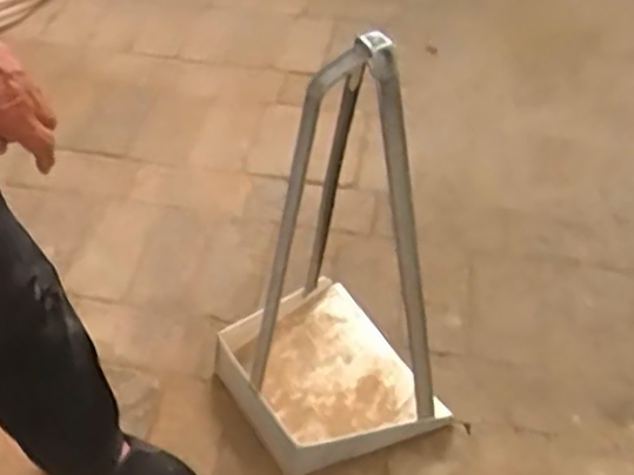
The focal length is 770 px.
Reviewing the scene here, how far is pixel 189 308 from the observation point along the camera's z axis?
1.30m

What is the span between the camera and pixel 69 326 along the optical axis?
899mm

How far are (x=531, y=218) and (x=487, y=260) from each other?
192mm

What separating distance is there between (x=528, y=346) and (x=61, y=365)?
0.78m

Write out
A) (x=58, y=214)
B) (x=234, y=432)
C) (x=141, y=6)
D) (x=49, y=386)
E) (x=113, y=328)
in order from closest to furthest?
(x=49, y=386) → (x=234, y=432) → (x=113, y=328) → (x=58, y=214) → (x=141, y=6)

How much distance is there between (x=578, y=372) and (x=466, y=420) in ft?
0.72

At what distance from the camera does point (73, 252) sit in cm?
133.4

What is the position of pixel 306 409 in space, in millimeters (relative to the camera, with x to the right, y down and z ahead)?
(-16, 262, 1157)

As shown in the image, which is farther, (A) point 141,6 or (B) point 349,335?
(A) point 141,6

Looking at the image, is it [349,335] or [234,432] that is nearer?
[234,432]

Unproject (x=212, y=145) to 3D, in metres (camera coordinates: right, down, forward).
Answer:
(-0.221, -0.193, 1.627)

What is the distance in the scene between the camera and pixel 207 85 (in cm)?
174.3

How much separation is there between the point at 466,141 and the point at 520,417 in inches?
33.79

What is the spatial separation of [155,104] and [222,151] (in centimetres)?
18.7

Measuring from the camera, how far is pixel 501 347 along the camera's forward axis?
127.7cm

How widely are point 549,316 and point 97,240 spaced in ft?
2.61

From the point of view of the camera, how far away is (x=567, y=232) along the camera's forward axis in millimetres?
1527

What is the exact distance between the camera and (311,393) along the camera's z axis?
1.18 metres

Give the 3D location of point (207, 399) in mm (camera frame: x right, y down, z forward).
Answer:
(-169, 250, 1174)

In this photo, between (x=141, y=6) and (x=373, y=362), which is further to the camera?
(x=141, y=6)

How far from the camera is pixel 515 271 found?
4.615 feet

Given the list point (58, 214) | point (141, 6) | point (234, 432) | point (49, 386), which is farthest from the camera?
point (141, 6)

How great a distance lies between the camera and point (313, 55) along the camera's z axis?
1.83 meters
